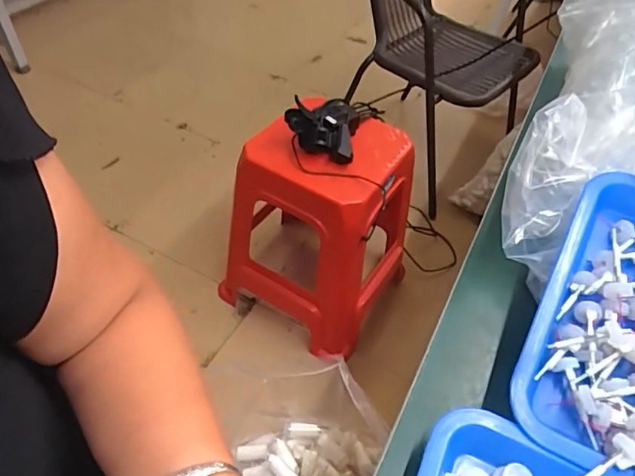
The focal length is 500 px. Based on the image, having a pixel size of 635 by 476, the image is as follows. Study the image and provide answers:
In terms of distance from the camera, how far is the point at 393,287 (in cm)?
137.8

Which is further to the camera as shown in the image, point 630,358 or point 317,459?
point 317,459

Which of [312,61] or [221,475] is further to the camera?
[312,61]

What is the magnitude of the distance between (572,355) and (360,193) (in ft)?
1.99

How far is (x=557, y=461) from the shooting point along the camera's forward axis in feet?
1.13

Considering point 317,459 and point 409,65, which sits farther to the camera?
point 409,65

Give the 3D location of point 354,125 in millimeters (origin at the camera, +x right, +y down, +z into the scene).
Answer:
(80, -243, 1070)

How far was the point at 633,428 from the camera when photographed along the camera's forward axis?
34.9cm

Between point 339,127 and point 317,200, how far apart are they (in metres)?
0.17

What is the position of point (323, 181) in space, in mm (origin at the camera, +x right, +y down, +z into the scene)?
(12, -113, 986)

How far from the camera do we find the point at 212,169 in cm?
177.6

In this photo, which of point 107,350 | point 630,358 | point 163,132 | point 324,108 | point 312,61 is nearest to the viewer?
point 107,350

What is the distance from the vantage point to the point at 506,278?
0.49 meters

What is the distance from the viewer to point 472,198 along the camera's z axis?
5.305 feet

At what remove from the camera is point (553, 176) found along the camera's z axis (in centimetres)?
47.4

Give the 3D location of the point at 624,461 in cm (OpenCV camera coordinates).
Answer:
(20.6, 15.0, 33.3)

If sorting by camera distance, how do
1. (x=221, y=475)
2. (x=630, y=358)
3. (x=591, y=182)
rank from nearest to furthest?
(x=221, y=475)
(x=630, y=358)
(x=591, y=182)

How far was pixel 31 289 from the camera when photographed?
0.856 feet

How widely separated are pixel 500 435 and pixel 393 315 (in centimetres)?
98.0

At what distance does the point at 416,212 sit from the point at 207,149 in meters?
0.78

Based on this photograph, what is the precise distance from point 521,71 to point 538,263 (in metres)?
1.32

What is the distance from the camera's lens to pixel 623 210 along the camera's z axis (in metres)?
0.46

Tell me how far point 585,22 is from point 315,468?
0.73 meters
